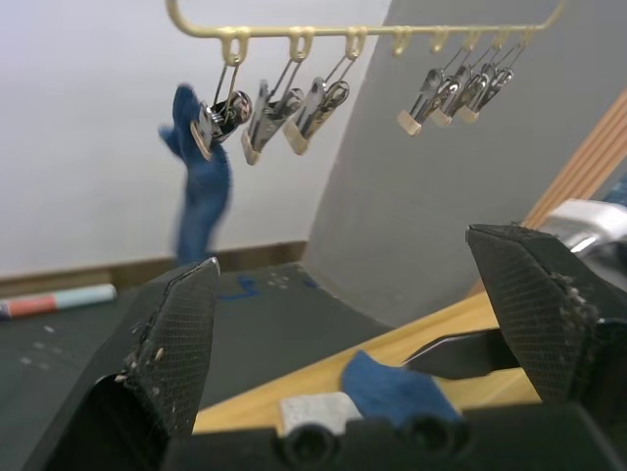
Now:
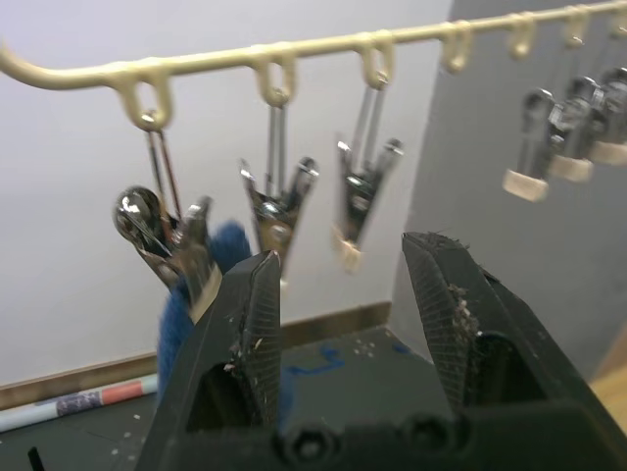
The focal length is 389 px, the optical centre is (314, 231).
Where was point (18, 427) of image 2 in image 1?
out of view
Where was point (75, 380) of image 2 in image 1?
out of view
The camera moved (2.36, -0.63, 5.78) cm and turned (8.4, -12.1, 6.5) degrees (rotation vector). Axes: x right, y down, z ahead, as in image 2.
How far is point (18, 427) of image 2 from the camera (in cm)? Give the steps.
Match in image 1: out of view, so can't triangulate
Depth by eye ~ 73.2 cm
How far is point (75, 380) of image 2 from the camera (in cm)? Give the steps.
Match in image 1: out of view, so can't triangulate
Depth by eye ~ 80.7 cm
